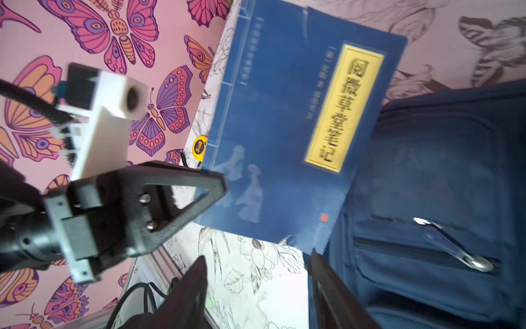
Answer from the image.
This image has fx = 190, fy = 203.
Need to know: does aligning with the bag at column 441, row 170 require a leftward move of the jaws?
Nope.

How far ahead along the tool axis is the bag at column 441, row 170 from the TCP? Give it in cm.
9.6

